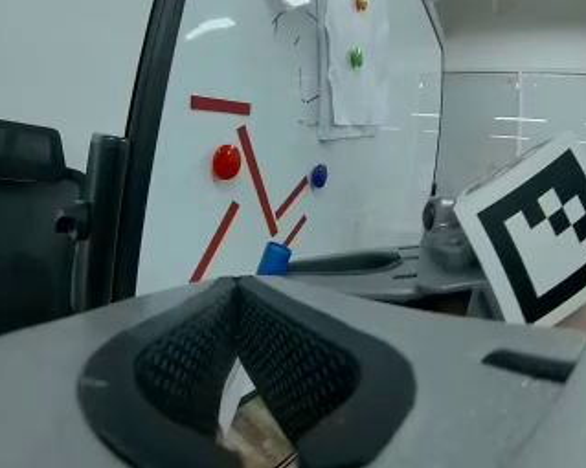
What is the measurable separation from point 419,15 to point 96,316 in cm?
95.5

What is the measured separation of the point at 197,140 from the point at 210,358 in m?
0.153

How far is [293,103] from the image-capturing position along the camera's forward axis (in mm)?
268

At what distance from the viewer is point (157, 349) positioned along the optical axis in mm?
69

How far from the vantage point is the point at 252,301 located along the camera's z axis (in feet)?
0.346

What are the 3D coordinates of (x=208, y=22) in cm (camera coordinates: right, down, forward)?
(-5.9, -15.7, 16.0)

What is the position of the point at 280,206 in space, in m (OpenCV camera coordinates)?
(-0.013, -0.029, 0.300)

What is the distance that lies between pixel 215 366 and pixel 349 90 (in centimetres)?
36.9

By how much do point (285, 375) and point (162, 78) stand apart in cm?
17.8

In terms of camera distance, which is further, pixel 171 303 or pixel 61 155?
pixel 61 155

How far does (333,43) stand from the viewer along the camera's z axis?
0.957ft

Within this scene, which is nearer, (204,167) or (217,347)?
(217,347)

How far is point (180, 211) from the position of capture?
201 mm

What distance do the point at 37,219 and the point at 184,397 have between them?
5.15 inches

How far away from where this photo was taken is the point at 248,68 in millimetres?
206

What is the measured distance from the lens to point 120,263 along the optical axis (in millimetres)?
172

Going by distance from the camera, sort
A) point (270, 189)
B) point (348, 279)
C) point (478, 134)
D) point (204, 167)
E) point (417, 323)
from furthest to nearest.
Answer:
1. point (478, 134)
2. point (270, 189)
3. point (204, 167)
4. point (348, 279)
5. point (417, 323)

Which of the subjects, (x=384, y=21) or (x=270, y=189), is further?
(x=384, y=21)

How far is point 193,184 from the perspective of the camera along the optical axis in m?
0.202

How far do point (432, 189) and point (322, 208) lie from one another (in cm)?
91.2

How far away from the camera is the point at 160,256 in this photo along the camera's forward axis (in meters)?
0.200

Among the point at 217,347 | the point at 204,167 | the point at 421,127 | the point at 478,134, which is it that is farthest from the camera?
the point at 478,134

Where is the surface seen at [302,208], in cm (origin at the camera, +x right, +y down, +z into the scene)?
(1.1, -3.0, 33.7)
